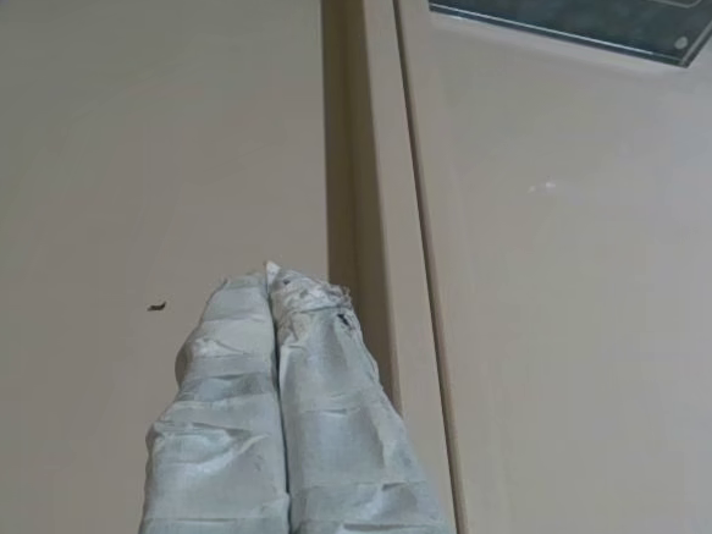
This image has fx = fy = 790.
The additional distance from the camera to the spot at pixel (354, 28), beyond the raised strip located at (382, 198), is 82 mm.
The estimated depth of the spot at pixel (537, 23) from the camera is 434 mm.
The spot at pixel (542, 104) has a depth from the camera of 404 mm.
The camera is separated from the spot at pixel (75, 224) by 281 mm.
The camera's distance to the spot at pixel (108, 111) comes out to 322 mm.
From where the picture was taken, the spot at pixel (137, 248) is about 282 mm away.
The distance between the lens and the spot at pixel (279, 243) is 304 mm.
